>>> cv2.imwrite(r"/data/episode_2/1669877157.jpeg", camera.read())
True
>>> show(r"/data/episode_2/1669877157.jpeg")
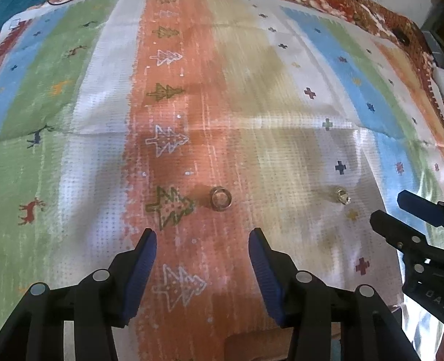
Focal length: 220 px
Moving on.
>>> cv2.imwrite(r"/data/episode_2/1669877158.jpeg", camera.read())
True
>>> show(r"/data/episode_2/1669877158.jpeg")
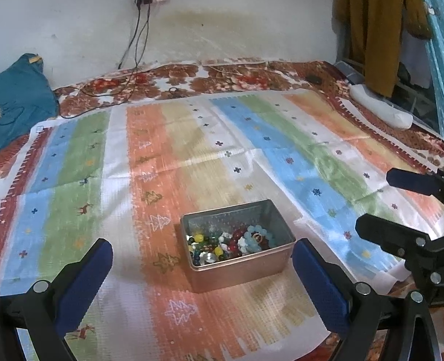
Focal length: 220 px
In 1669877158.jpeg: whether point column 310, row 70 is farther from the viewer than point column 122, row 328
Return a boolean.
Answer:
True
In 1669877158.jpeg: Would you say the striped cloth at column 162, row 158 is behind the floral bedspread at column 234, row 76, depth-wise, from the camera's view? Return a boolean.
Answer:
False
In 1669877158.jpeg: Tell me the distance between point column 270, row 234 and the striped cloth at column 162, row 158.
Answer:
31.0 centimeters.
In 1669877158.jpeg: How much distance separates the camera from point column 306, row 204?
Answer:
41.6 centimeters.
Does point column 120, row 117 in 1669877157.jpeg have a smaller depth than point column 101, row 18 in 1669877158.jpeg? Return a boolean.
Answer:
True
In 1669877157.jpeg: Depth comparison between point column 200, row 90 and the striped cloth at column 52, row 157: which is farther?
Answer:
Point column 200, row 90.
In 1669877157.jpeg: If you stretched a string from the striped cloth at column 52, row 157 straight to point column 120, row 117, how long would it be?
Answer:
8.2 centimeters.
